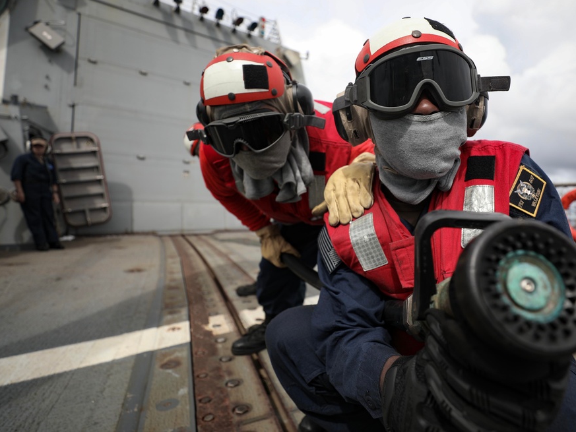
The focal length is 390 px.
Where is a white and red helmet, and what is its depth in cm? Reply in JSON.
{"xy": [404, 38], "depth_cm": 74.3}
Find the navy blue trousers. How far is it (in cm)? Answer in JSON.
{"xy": [285, 279], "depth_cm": 145.1}
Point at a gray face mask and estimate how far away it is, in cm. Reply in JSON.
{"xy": [419, 152], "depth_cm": 71.3}
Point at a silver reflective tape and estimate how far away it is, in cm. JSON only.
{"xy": [478, 205], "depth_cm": 70.3}
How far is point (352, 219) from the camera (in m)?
0.788
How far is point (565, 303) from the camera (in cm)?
39.7
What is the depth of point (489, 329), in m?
0.388
